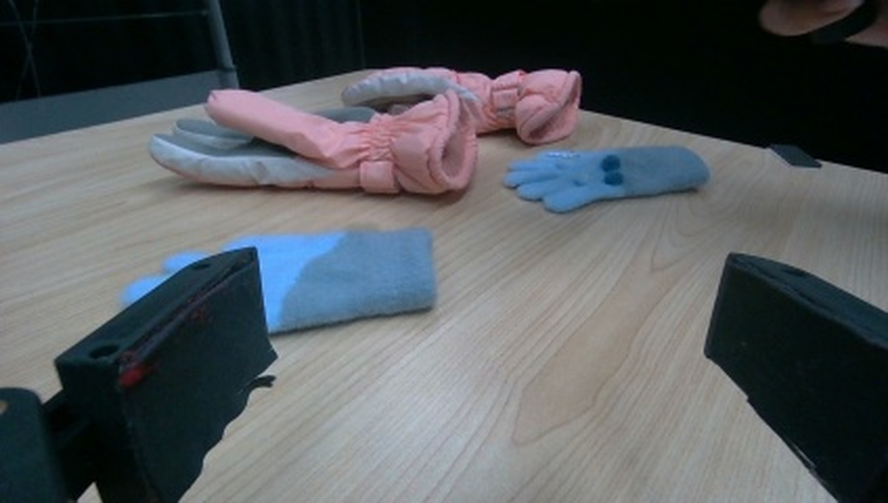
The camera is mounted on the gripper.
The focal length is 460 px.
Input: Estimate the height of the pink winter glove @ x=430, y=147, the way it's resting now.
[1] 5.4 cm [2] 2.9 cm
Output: [1] 5.4 cm
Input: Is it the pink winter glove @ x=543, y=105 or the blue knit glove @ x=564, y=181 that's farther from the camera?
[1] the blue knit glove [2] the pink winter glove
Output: [2] the pink winter glove
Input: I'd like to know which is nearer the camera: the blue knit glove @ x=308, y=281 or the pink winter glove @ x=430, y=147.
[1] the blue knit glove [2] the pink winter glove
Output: [1] the blue knit glove
